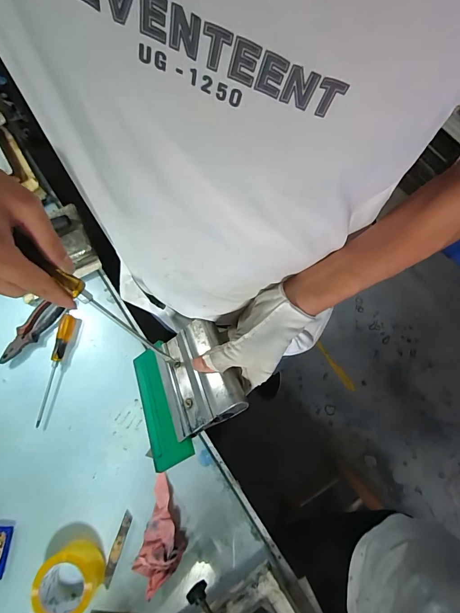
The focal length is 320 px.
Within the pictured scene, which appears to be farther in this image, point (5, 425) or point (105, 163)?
point (5, 425)

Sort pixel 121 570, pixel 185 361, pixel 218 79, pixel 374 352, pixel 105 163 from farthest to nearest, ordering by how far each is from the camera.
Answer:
pixel 374 352 → pixel 121 570 → pixel 185 361 → pixel 105 163 → pixel 218 79

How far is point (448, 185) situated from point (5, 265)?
0.410 m

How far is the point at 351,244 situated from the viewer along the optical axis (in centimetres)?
34.8

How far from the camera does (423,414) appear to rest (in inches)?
54.84

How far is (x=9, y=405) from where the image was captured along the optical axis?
2.293ft

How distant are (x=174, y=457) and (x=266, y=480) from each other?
108.6 centimetres

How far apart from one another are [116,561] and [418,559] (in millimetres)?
545

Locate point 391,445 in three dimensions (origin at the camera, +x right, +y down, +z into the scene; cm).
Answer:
(69.1, 59.3, 136.3)

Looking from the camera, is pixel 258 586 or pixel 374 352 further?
pixel 374 352

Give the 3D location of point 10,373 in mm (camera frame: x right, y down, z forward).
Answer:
(-491, 151, 722)

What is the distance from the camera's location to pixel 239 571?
594 millimetres

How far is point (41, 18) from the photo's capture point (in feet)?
0.575

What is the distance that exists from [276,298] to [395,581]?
1.954 feet

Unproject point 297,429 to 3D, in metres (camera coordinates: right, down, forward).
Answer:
(0.293, 0.532, 1.382)

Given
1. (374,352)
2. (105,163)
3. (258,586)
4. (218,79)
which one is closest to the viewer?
(218,79)

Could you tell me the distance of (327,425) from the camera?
138.5cm

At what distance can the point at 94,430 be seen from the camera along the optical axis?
2.240ft

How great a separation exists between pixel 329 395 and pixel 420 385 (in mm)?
414

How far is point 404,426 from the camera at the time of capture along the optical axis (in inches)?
54.62

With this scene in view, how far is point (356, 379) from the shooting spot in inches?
56.87

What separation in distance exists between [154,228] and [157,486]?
56.4 cm

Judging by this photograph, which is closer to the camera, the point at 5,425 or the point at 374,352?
the point at 5,425
